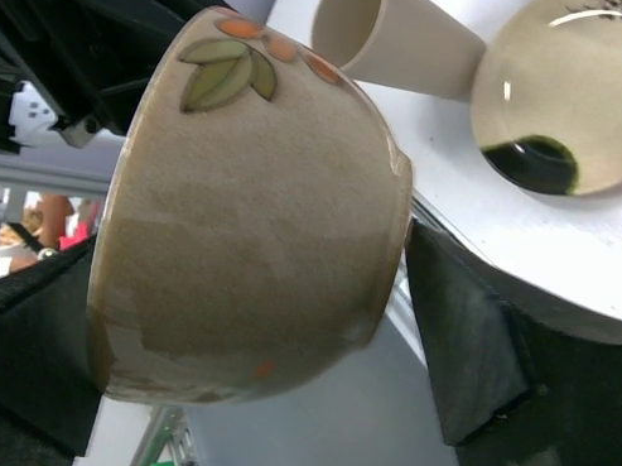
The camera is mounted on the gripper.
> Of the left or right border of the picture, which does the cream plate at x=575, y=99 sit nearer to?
right
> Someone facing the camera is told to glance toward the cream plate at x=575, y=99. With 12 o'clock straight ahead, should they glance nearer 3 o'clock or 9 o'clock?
9 o'clock
